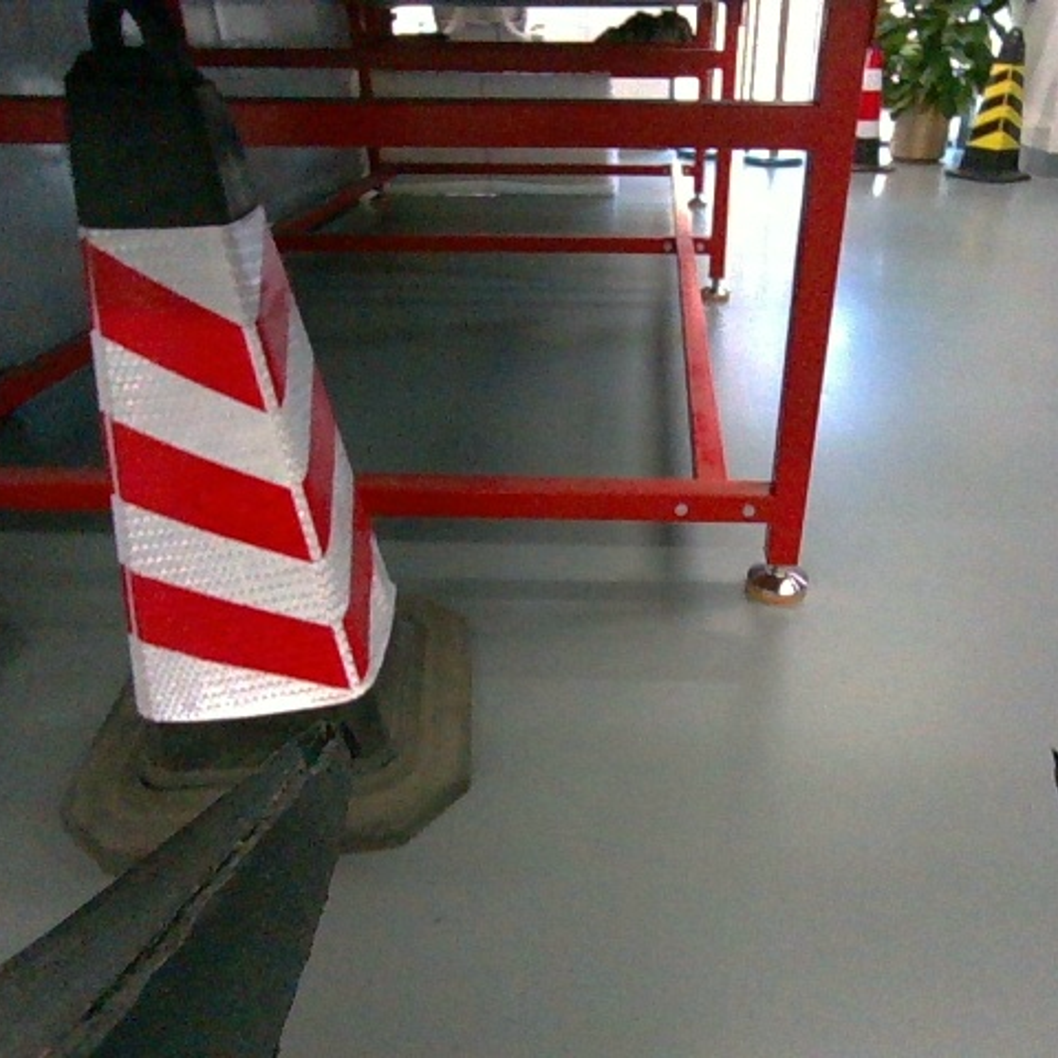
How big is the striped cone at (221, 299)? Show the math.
True size ≈ 50.7 cm
Endpoints: (194, 71), (272, 713)
Size in the image = √((272 − 194)² + (713 − 71)²) = 647 px
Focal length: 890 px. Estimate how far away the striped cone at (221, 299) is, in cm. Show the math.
Distance = focal length × true size / size in the image = 890 × 50.7 / 647 = 69.7 cm
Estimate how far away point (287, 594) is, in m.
0.745
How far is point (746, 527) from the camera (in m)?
1.272
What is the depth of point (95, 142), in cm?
59.8
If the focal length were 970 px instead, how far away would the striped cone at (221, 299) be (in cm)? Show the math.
Distance = focal length × true size / size in the image = 970 × 50.7 / 647 = 76.0 cm
